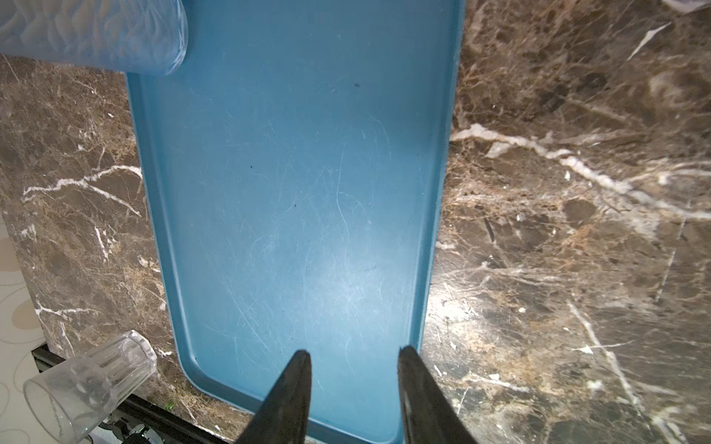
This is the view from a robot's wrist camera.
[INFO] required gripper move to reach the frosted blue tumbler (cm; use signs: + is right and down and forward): [-14, -11, 13]
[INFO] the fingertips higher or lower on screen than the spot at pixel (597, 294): lower
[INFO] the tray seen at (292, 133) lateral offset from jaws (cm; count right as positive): -4
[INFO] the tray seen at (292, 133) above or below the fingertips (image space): above
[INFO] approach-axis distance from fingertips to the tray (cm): 13
